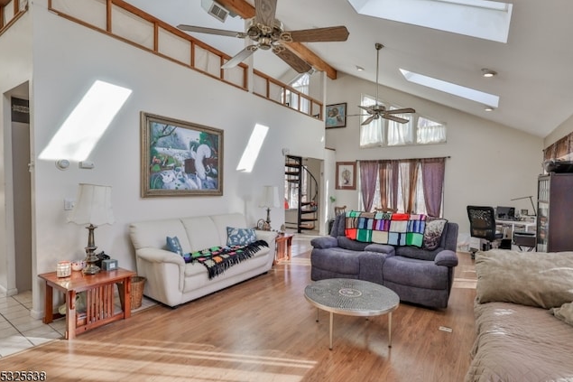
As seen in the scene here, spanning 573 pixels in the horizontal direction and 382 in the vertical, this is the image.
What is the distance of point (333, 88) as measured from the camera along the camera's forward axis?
9.04m

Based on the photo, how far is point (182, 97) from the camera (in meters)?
4.29

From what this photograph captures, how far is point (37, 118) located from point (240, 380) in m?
3.03

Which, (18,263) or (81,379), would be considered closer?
(81,379)

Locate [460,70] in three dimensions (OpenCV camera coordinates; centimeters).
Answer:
(225, -155, 392)

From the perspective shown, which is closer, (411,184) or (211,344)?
(211,344)

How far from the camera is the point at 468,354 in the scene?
252cm

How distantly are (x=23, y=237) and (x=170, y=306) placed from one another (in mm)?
2090

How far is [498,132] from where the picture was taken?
6.67 metres

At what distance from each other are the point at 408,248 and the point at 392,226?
14.8 inches

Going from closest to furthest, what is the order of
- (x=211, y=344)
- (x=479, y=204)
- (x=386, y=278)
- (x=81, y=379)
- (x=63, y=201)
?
(x=81, y=379) → (x=211, y=344) → (x=63, y=201) → (x=386, y=278) → (x=479, y=204)

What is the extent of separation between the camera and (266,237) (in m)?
4.71

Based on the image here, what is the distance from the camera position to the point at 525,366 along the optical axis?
1365mm

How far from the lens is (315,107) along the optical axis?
25.2ft

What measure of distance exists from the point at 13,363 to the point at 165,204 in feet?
7.22

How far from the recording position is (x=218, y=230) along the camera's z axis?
176 inches

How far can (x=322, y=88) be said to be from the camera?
775 centimetres

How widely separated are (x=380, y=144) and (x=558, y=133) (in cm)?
376

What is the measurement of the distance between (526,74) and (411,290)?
2.67 metres

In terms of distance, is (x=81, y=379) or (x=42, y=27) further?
(x=42, y=27)

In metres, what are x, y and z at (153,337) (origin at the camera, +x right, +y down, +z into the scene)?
(-1.21, 1.33, 2.75)

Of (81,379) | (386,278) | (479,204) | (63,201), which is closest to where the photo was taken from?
(81,379)

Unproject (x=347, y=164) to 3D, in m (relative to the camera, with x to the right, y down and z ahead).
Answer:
(1.77, -0.76, 8.74)
